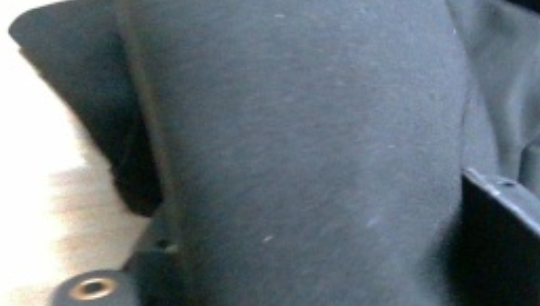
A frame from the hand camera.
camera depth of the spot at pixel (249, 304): 6.7 centimetres
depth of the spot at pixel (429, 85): 10.2 centimetres
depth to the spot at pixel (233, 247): 6.6 centimetres
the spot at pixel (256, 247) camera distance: 6.7 centimetres
